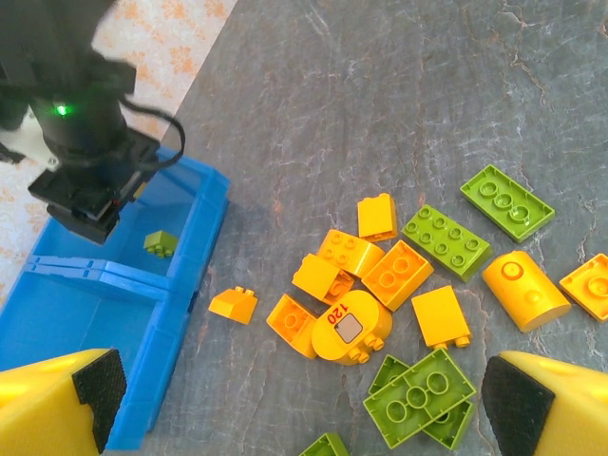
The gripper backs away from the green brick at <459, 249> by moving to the left.
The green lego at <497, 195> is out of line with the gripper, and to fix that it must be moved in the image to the left.
